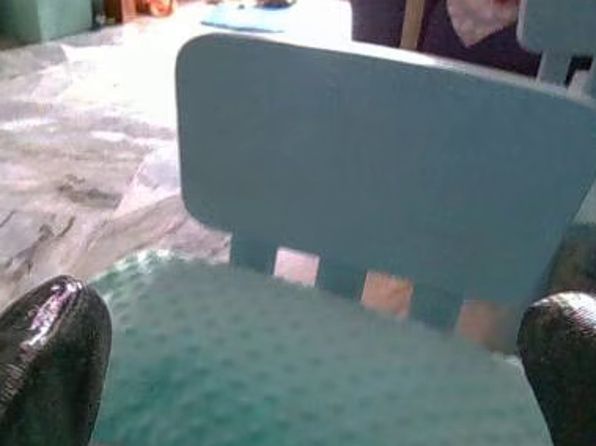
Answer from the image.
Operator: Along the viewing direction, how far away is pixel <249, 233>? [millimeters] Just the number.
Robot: 650
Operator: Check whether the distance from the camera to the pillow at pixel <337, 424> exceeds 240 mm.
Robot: yes
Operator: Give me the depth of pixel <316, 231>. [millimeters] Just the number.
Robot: 628
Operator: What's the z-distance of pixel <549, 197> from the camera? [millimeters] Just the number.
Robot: 551
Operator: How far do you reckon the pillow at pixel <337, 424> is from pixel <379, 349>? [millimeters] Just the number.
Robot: 86
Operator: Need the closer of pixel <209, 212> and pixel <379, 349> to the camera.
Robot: pixel <379, 349>
